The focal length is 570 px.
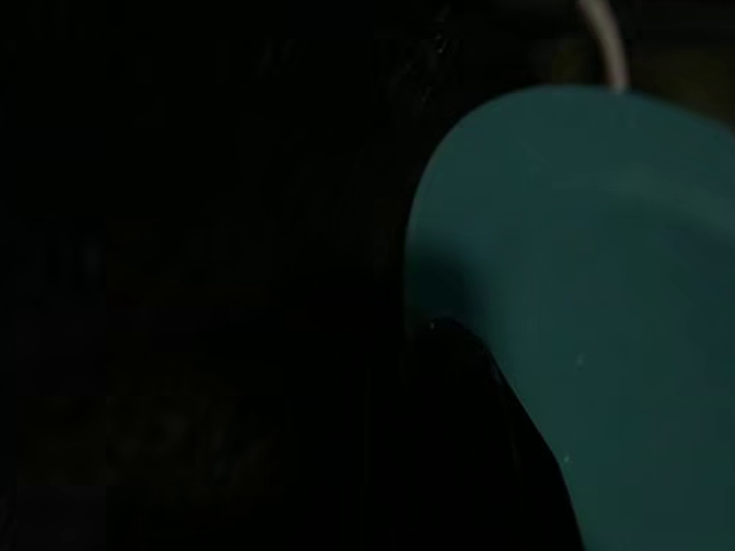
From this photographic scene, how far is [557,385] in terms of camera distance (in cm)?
13.5

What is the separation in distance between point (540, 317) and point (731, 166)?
9.3cm

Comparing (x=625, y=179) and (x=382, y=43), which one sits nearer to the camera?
(x=625, y=179)

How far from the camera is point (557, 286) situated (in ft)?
0.496

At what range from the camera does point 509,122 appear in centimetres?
15.4

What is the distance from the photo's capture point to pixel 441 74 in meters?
0.229

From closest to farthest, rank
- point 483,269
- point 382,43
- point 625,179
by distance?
point 483,269, point 625,179, point 382,43

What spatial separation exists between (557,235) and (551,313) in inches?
0.98

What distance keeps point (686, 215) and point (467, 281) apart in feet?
0.321

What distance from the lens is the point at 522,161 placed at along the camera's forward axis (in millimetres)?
156

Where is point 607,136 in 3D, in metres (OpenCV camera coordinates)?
(0.072, -0.042, 0.170)

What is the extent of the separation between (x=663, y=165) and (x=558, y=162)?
41 mm

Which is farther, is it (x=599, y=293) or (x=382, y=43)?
(x=382, y=43)

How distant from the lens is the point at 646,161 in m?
0.176

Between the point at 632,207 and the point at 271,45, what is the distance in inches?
5.59

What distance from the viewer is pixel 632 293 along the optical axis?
0.161 metres

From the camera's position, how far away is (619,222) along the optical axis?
171 millimetres

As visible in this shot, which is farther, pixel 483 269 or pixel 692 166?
pixel 692 166

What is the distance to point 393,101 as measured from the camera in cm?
21.1

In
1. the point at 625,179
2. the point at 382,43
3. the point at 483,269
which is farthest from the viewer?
the point at 382,43

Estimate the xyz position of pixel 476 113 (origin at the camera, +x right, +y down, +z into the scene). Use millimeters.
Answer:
(29, -43, 149)

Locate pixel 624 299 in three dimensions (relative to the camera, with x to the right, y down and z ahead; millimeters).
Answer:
(73, 7, 158)
